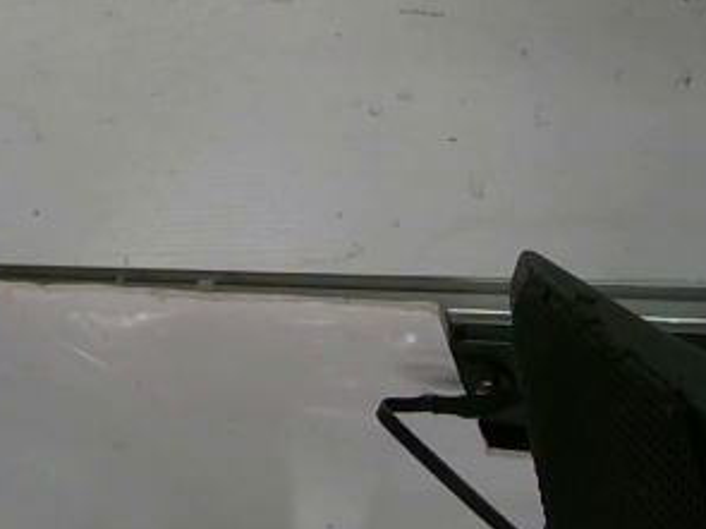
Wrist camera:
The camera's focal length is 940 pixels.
In camera coordinates, the point at column 159, row 398 has a depth of 61 centimetres.
The segment joining the point at column 369, row 135 and the point at column 29, row 75 has a length of 16 centimetres.
A string stretched from the point at column 477, row 343 to the point at column 692, row 298 would measure 10 centimetres.
Comparing the point at column 477, row 343 and the point at column 369, row 135, the smaller distance from the camera belongs to the point at column 369, row 135.
The camera's distance to the point at column 692, row 298 comes out to 41 centimetres.
Between the point at column 604, row 197 and the point at column 455, row 487, the one lying at greater depth is the point at column 455, row 487.
The straight-line distance between the point at column 455, row 487 and the point at column 159, row 398 is 24 centimetres.
From the viewpoint of this photo, the point at column 29, row 75 is 41 centimetres away.
